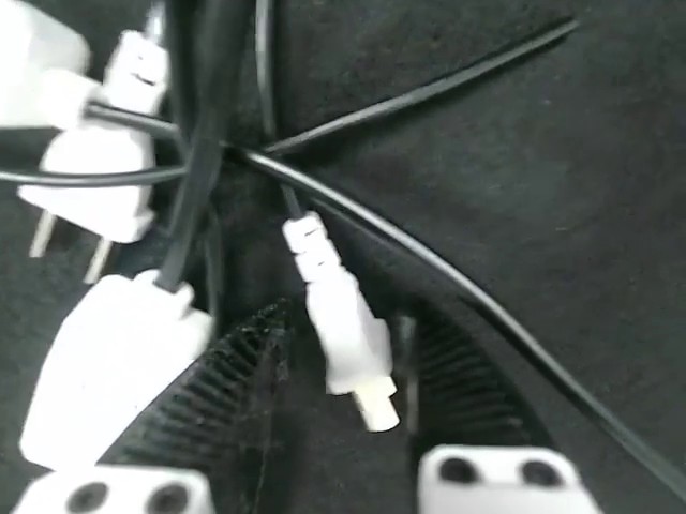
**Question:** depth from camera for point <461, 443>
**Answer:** 3.2 in.

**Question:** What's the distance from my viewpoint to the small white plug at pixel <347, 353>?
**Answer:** 4.3 in.

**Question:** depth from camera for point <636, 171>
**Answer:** 4.3 in.

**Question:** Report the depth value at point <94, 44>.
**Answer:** 3.8 in.

